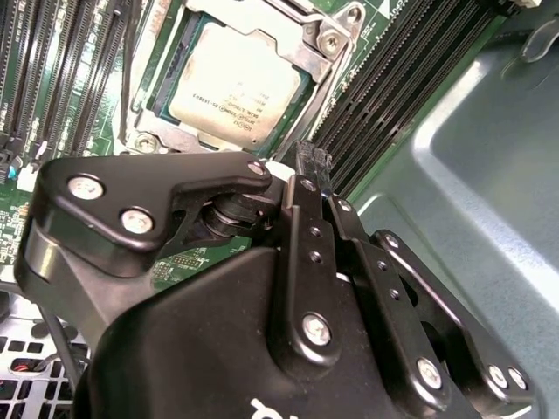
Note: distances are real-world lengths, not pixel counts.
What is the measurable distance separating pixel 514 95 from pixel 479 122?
16 mm

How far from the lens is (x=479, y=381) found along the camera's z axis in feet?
0.273

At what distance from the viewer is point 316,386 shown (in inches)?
2.53

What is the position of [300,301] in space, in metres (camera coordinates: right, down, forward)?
(0.005, 0.019, 0.072)

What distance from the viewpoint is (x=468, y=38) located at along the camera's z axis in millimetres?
145

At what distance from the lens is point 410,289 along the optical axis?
0.109 m

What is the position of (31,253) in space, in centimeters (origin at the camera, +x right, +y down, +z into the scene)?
(-5.2, 1.0, 7.2)

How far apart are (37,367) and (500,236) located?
0.261m

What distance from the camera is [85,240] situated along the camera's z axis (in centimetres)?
6.7

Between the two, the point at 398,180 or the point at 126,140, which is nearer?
the point at 126,140

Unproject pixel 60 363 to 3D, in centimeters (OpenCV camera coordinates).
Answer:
(-13.8, 9.9, 21.7)

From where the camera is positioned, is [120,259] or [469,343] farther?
[469,343]

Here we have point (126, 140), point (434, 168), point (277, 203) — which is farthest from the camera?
point (434, 168)

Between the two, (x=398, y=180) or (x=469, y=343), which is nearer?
(x=469, y=343)

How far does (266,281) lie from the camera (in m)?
0.082

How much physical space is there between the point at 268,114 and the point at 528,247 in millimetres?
109

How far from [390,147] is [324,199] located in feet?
0.220

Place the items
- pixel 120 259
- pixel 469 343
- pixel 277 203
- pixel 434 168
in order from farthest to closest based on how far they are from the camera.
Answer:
pixel 434 168
pixel 277 203
pixel 469 343
pixel 120 259

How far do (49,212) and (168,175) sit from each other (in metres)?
0.029

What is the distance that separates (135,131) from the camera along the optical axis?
137 mm

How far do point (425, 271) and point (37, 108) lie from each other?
5.89 inches

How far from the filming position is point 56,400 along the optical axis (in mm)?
203

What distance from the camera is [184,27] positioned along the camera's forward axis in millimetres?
119
